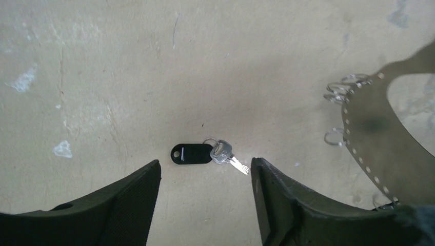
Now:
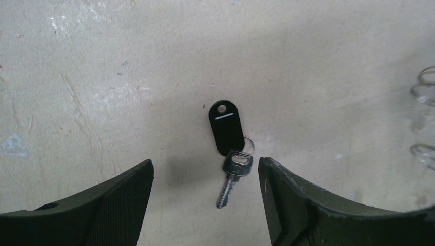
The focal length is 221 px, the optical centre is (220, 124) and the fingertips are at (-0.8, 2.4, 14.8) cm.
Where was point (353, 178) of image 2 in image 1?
[307, 180]
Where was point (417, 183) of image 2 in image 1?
[352, 185]
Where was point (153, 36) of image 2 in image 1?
[170, 76]
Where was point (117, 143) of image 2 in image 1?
[139, 150]
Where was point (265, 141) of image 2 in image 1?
[245, 151]
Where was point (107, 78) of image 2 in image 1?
[136, 103]
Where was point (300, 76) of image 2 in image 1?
[269, 107]
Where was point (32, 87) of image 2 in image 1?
[82, 107]
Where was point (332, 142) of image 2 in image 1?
[292, 153]
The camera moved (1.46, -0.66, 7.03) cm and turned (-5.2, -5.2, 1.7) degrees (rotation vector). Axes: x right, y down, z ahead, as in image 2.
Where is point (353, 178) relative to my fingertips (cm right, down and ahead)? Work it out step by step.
In image 1: (307, 180)
Lens distortion: small
Corrected for the turn = (307, 180) rotated by (5.2, 5.2, -1.7) degrees = (331, 158)
Parallax in x = 331 - 353 = -22 px
Pixels from centre = 331 - 220 = 111 px
Depth = (focal length × move right - pixels from centre × move ahead) / parallax = (221 × 1.46 - 111 × 7.03) / (-22) = (322.66 - 780.33) / (-22) = -457.67 / (-22) = 20.8 cm
Right of the camera = (x - centre x) × depth / focal length = (353 - 220) × 20.8 / 221 = 12.5 cm
Down from the camera = (y - centre y) × depth / focal length = (178 - 124) × 20.8 / 221 = 5.1 cm
Offset = (right, down, depth) - fingertips = (12.5, 5.1, 20.8) - (-0.8, 2.4, 14.8) = (13.3, 2.7, 6.0) cm
Would closing now pinch that exact spot? no
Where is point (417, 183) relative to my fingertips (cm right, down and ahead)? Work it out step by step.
In image 1: (352, 185)
Lens distortion: small
Corrected for the turn = (352, 185) rotated by (5.2, 5.2, -1.7) degrees = (379, 163)
Parallax in x = 379 - 417 = -38 px
Pixels from centre = 379 - 220 = 159 px
Depth = (focal length × move right - pixels from centre × move ahead) / parallax = (221 × 1.46 - 159 × 7.03) / (-38) = (322.66 - 1117.77) / (-38) = -795.11 / (-38) = 20.9 cm
Right of the camera ≈ 18.8 cm
Down from the camera ≈ 5.6 cm
Offset = (right, down, depth) - fingertips = (18.8, 5.6, 20.9) - (-0.8, 2.4, 14.8) = (19.6, 3.2, 6.1) cm
Would closing now pinch that exact spot? no
